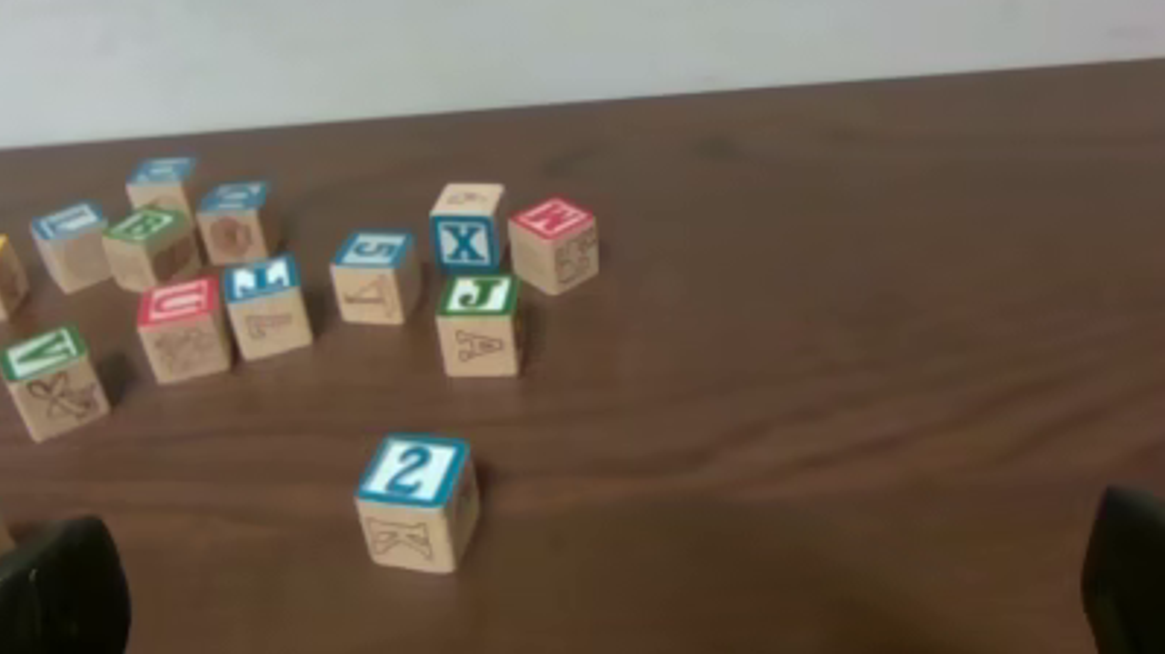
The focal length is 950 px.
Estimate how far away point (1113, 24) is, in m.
0.614
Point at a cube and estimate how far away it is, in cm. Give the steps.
Location: (56, 392)
Opposite edges: (34, 336), (72, 431)
Apparent span = sqrt((72 - 34)^2 + (431 - 336)^2) = 102 px
Real span ≈ 4.0 cm
Depth = focal length * real span / apparent span = 950 * 4.0 / 102 = 37.3 cm
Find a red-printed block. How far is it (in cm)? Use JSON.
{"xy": [173, 305], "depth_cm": 38.9}
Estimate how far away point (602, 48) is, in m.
0.607
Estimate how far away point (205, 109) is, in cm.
61.6
